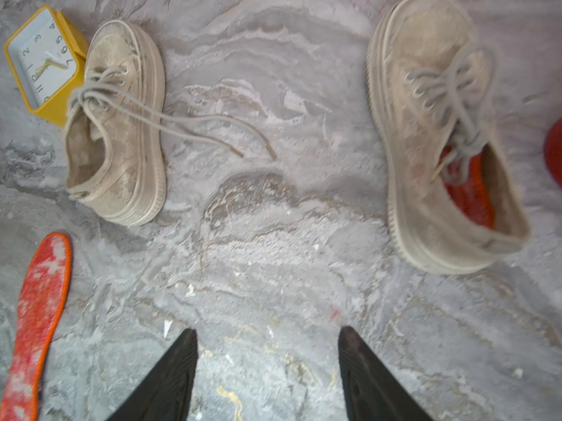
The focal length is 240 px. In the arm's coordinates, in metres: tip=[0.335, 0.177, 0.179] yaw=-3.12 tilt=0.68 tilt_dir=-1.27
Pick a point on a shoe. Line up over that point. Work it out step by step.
Shoe: pixel (457, 218)
Spot straight below the gripper: (303, 287)
Offset right in the image ≈ 0.116 m
Offset up in the image ≈ 0.059 m
Image right, in the arm's axes = (cos(yaw), sin(yaw)) = (cos(-3.12), sin(-3.12)) = (-1.000, -0.022)
Image up, in the arm's axes = (-sin(yaw), cos(yaw)) = (0.022, -1.000)
Move = offset right * image right + offset up * image up = 0.116 * (-1.000, -0.022) + 0.059 * (0.022, -1.000) = (-0.115, -0.062) m
Target = tip + move = (0.335, 0.177) + (-0.115, -0.062) = (0.220, 0.115) m
Length of the move = sqrt((-0.115)^2 + (-0.062)^2) = 0.131 m
Lined up already (within 0.02 m)? 0.131 >= 0.02, so no
